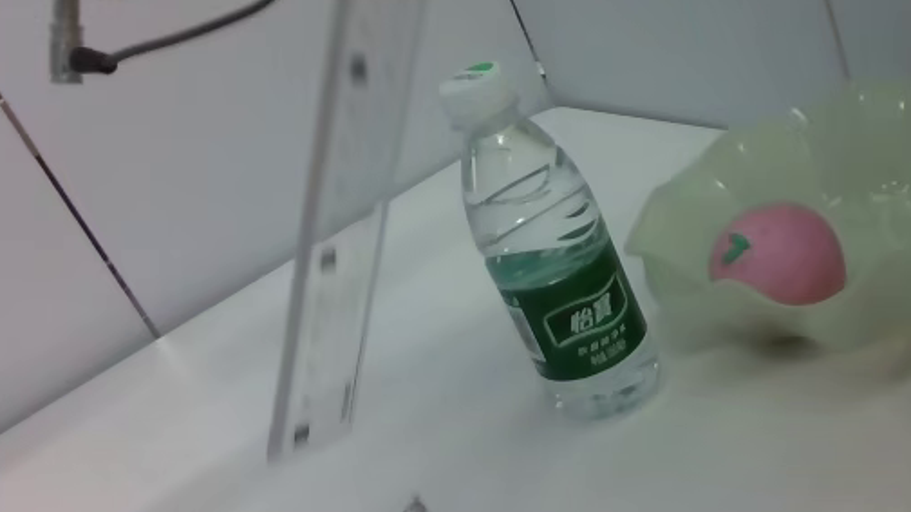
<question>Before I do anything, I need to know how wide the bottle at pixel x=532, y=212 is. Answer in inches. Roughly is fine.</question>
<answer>2in, roughly.</answer>
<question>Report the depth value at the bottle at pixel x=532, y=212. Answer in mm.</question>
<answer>I'd estimate 492mm.</answer>
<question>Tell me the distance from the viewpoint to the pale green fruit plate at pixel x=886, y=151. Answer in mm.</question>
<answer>Depth: 608mm.</answer>
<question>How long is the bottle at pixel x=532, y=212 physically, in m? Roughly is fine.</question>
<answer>I'd say 0.18m.</answer>
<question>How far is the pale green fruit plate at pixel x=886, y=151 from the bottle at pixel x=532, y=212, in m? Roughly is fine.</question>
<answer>I get 0.23m.</answer>
